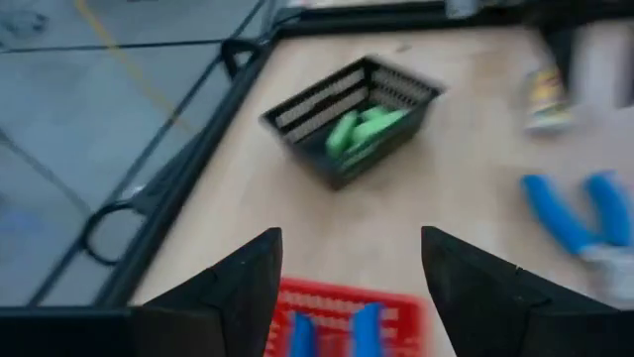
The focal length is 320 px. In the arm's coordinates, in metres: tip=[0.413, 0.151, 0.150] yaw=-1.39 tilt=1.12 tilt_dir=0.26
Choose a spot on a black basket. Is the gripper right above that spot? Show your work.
Black basket: at (297, 104)
Going straight down, the gripper lands at: (364, 326)
Error right in the image ≈ -0.048 m
Error up in the image ≈ 0.229 m
Image right, in the arm's axes = (cos(yaw), sin(yaw)) = (cos(-1.39), sin(-1.39)) = (0.180, -0.984)
Image up, in the arm's axes = (-sin(yaw), cos(yaw)) = (0.984, 0.180)
Move = error right × image right + error up × image up = -0.048 × (0.180, -0.984) + 0.229 × (0.984, 0.180) = (0.217, 0.088) m
Target = tip + move = (0.413, 0.151) + (0.217, 0.088) = (0.630, 0.239) m
Distance to move = √(0.217² + 0.088²) = 0.234 m
Lined up (within 0.02 m)? 0.234 ≥ 0.02, so no
